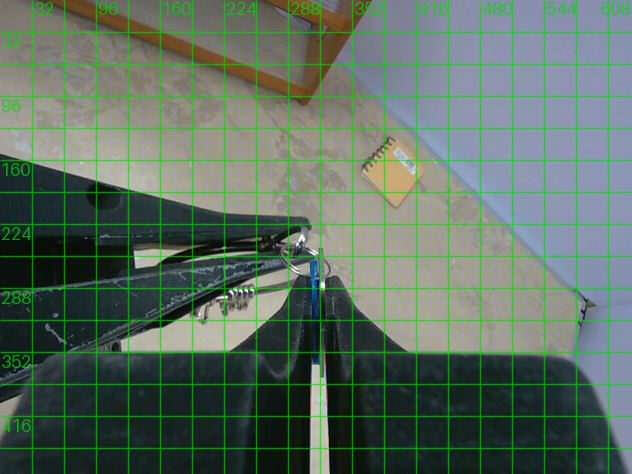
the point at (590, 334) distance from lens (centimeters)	73.7
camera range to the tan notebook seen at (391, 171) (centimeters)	63.2
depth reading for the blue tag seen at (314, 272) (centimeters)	13.2
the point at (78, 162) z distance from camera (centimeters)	44.8
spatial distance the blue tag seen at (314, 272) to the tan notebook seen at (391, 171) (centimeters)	52.8
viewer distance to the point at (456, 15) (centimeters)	54.9
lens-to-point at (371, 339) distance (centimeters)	8.5
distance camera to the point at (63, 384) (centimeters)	3.3
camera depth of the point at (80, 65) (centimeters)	48.2
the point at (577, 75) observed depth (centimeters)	51.9
